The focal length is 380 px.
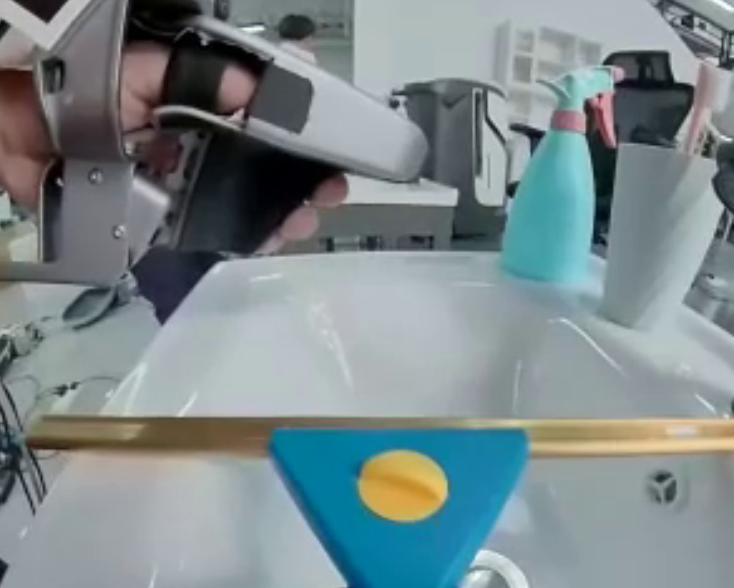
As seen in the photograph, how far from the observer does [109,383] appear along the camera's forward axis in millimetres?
1744

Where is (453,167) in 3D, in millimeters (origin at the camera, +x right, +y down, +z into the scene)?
(581, -896, 2673)

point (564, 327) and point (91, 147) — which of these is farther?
point (564, 327)

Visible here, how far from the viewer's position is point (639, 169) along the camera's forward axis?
0.217 m

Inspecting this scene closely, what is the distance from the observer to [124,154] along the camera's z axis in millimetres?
134

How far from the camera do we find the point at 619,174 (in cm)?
23.7

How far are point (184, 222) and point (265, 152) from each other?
0.157ft

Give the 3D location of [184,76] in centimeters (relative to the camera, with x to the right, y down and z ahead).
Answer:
(-6.3, -7.9, 12.9)

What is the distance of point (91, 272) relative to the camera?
141 millimetres

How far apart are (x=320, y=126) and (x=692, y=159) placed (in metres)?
0.212

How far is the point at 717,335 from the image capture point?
0.223 meters

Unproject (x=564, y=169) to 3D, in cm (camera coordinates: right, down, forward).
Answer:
(16.6, -11.5, 31.4)

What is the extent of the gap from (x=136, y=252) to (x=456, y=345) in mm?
195

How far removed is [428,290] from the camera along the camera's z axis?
32.4cm

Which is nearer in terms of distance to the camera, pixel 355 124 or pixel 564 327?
pixel 355 124

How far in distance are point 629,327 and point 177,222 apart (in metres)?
0.291

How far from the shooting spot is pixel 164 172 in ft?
0.537

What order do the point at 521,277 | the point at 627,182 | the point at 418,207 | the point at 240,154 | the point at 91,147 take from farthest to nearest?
the point at 418,207
the point at 521,277
the point at 627,182
the point at 240,154
the point at 91,147

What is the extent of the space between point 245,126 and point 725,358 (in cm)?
30.7

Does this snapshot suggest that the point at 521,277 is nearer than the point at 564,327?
No

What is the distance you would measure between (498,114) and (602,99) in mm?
2768

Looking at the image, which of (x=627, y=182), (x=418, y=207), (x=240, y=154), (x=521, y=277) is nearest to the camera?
(x=240, y=154)

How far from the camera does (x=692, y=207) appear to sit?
19.9 cm
